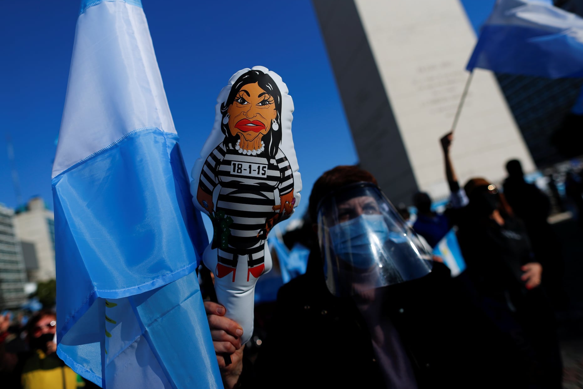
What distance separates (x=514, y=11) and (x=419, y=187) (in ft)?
65.2

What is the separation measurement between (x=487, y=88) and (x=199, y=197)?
2849 cm

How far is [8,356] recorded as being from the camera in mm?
3301

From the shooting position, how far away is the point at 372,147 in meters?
26.8

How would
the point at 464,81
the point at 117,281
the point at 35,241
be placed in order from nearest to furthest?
the point at 117,281 < the point at 464,81 < the point at 35,241

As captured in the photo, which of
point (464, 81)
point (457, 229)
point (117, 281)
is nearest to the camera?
point (117, 281)

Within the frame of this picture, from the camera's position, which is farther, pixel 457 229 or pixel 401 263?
pixel 457 229

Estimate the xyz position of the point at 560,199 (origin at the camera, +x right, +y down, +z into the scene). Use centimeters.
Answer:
(1233, 21, 1580)

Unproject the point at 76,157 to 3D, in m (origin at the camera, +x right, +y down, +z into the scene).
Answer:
(-0.72, -0.12, 1.13)

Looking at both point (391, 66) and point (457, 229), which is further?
point (391, 66)

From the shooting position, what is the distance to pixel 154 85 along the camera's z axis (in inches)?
47.9

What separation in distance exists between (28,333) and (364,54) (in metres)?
26.3

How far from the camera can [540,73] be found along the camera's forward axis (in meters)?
3.00

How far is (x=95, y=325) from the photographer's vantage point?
1.13 metres

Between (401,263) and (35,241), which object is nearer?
(401,263)

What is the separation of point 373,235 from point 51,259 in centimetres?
9590

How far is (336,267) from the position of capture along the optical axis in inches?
60.7

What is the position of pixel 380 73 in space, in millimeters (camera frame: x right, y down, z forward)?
(6142, -8348, 23654)

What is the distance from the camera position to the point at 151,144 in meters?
1.11

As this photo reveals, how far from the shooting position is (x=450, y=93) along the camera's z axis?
23.0 metres

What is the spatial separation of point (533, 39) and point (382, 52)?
23179mm

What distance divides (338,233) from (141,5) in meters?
1.25

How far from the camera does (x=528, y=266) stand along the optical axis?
2.61m
